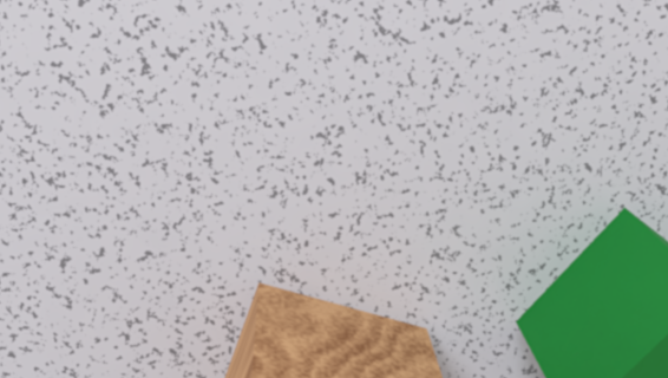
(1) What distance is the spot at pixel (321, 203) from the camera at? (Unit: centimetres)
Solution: 16.3
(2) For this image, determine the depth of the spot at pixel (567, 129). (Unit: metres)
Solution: 0.160
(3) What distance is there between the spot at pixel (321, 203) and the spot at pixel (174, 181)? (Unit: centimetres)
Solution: 3.3
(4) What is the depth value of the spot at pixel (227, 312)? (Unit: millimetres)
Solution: 172
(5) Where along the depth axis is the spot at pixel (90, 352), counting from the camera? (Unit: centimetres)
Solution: 17.4
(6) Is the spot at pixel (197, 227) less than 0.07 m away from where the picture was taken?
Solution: No
